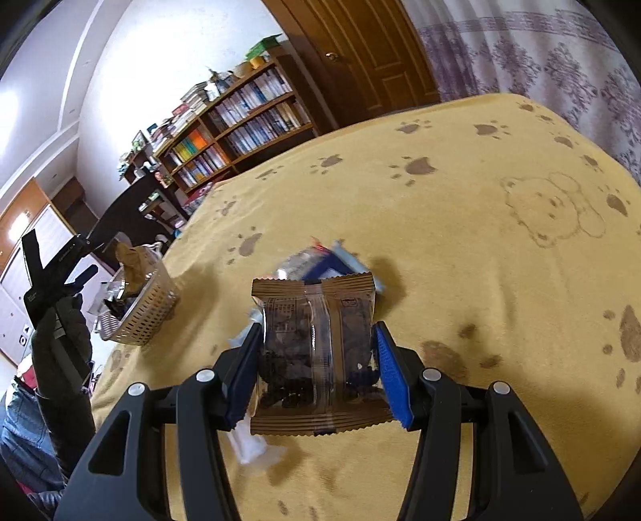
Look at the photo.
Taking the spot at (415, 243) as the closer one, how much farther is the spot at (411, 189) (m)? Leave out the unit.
0.047
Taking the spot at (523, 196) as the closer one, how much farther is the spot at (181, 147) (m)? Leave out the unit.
1.712
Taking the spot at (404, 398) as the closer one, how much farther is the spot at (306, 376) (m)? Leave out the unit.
0.030
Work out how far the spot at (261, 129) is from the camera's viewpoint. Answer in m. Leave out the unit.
1.593
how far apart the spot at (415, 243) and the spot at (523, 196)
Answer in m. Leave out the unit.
0.124
